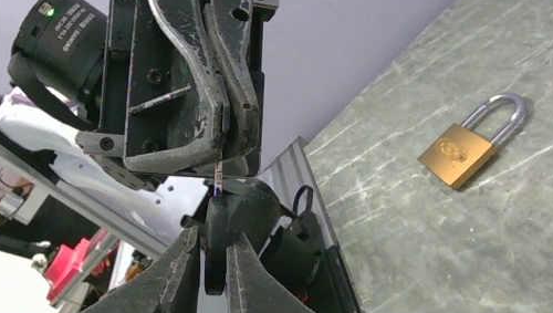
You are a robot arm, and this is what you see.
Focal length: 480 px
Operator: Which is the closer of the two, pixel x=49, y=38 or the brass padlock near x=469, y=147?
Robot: Pixel x=49, y=38.
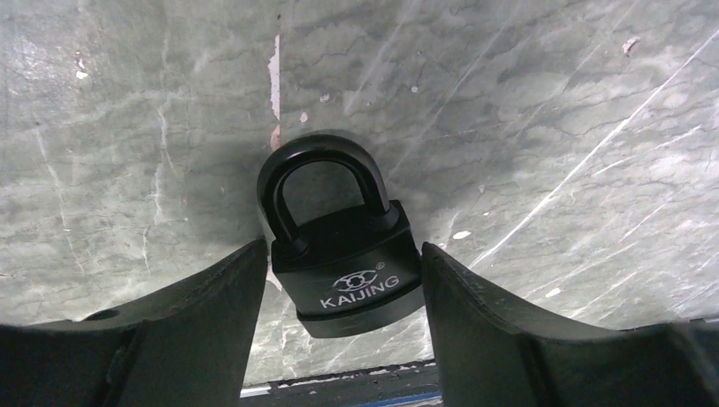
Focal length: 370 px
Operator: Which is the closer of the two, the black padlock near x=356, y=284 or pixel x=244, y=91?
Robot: Pixel x=244, y=91.
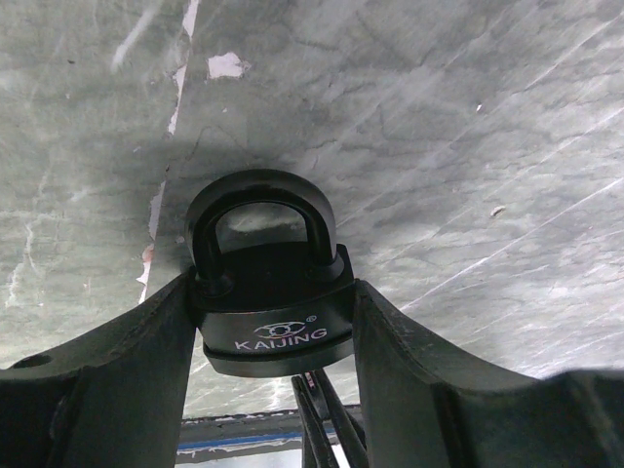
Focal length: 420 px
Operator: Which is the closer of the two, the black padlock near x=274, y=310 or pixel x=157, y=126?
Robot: Pixel x=157, y=126.
